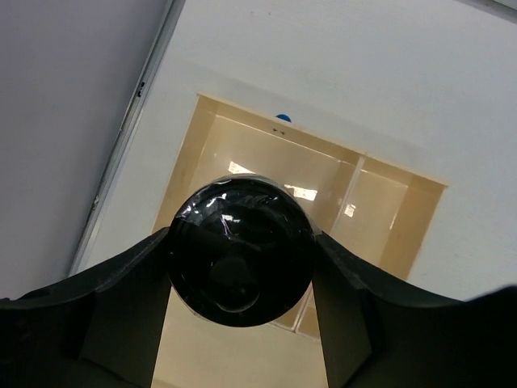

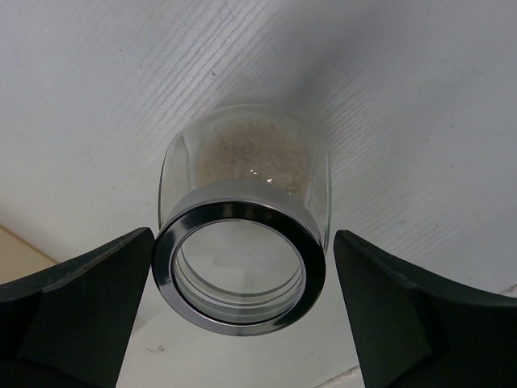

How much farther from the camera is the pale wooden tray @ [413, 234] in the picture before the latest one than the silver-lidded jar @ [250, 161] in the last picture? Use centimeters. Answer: 8.0 centimeters
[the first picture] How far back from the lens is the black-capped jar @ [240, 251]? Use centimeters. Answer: 11.4 centimeters
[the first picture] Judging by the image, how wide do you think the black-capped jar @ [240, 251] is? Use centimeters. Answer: 5.7 centimeters
